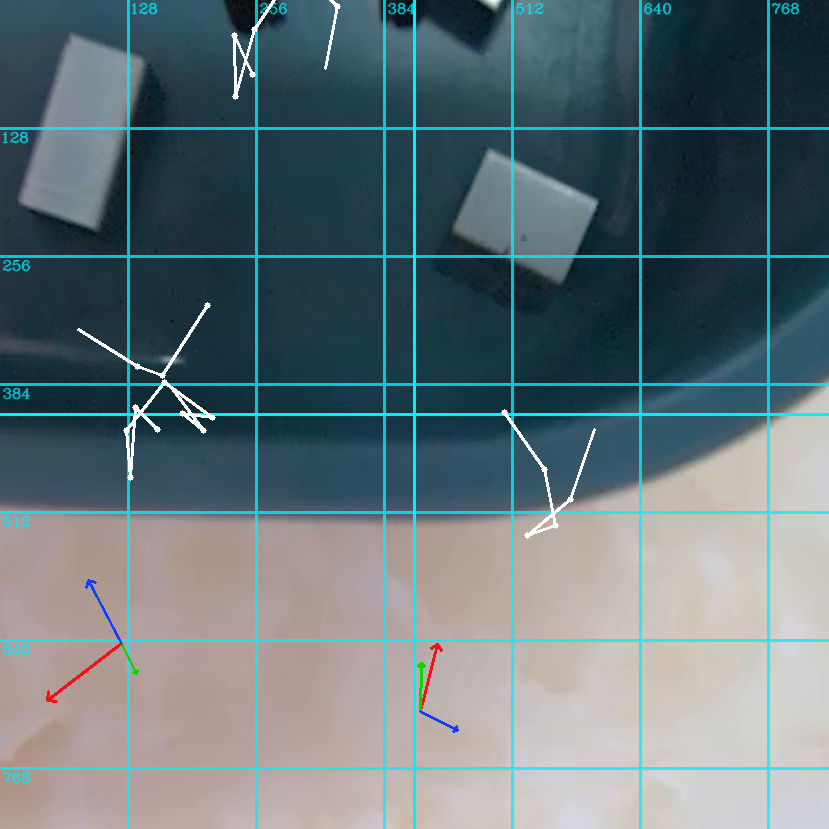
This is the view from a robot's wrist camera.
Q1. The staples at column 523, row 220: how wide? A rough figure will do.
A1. roughly 2 centimetres

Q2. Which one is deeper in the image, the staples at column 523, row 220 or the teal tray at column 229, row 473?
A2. the staples

